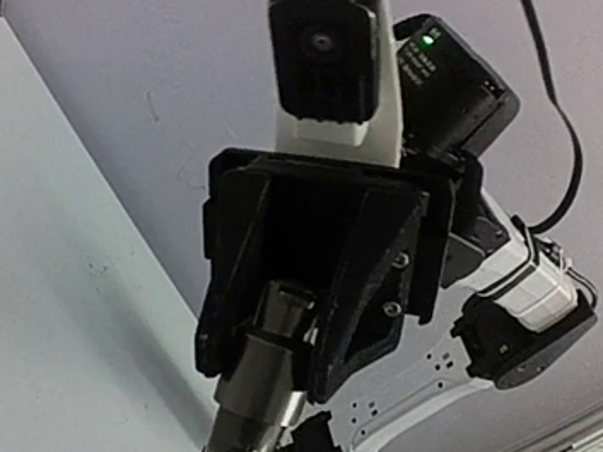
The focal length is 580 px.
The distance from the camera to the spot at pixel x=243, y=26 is 766 mm.
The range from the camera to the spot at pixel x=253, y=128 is 795 mm.
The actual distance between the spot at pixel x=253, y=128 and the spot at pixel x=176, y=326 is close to 292 mm.
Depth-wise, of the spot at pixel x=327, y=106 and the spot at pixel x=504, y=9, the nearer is the spot at pixel x=327, y=106.
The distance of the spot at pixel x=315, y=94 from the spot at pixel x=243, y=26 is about 607 mm.
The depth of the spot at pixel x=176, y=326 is 770 mm.
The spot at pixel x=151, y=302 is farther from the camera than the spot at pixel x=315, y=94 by 536 mm.
